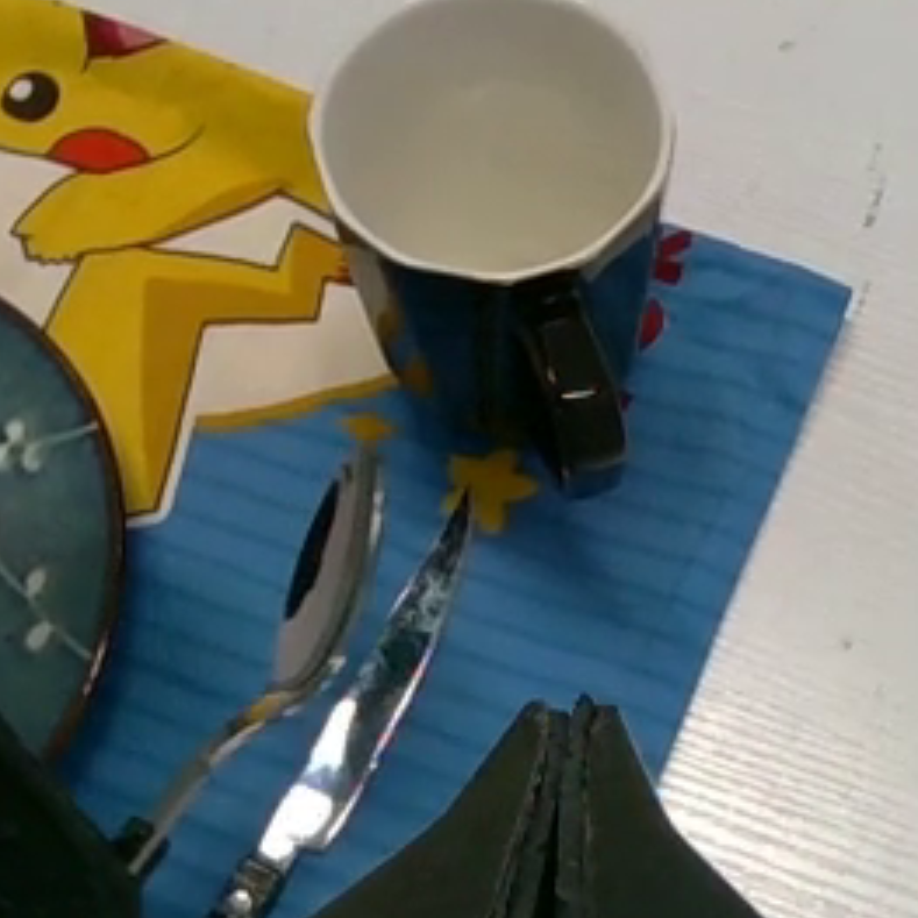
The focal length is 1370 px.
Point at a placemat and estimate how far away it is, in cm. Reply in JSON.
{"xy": [595, 598], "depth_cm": 38.7}
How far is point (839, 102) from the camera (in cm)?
45.4
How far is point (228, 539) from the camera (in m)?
0.394
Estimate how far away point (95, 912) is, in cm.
28.9
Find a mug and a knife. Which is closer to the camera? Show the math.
Mug: pixel (493, 137), depth ≈ 32.7 cm
Knife: pixel (361, 724), depth ≈ 37.4 cm
Comparison: 32.7 < 37.4
Closer: mug
